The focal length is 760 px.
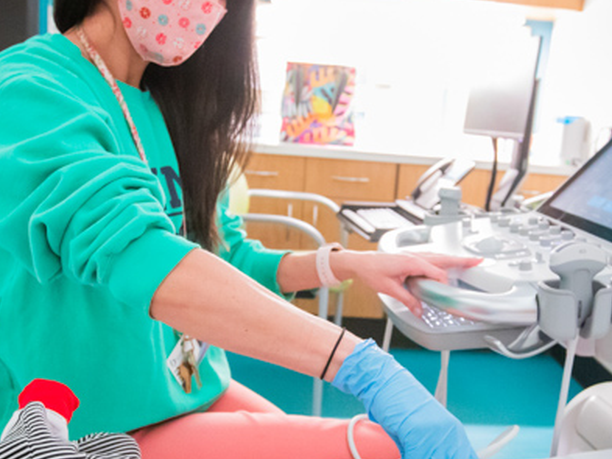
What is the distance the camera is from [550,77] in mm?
3916

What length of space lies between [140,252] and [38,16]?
10.5ft

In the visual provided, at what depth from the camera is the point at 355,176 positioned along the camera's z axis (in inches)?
129

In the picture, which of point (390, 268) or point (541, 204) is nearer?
point (390, 268)

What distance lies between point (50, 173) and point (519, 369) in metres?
2.69

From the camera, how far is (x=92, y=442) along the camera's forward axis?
38.8 inches

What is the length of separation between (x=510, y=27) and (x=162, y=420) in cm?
325

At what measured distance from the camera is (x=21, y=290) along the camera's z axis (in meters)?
1.06

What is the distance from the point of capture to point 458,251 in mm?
1191

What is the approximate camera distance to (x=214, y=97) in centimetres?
140

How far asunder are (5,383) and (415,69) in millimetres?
3192

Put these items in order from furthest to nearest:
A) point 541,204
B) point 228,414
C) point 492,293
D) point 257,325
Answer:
point 541,204 > point 228,414 > point 492,293 > point 257,325

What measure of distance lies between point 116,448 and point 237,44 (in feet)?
2.50

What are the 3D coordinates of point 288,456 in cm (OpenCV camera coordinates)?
(-3, 35, 115)

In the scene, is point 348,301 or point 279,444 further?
point 348,301

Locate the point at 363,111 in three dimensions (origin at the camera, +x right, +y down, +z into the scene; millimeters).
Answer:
(295, -597, 3941)

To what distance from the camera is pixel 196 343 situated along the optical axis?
4.15ft

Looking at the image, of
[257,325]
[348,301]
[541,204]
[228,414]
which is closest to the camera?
[257,325]

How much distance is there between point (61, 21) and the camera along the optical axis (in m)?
1.26

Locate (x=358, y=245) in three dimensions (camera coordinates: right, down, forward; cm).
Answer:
(24, 7, 347)

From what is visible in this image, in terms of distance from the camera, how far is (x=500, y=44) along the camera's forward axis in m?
3.86

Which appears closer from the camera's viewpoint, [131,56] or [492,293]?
[492,293]

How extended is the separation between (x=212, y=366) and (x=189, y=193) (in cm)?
31
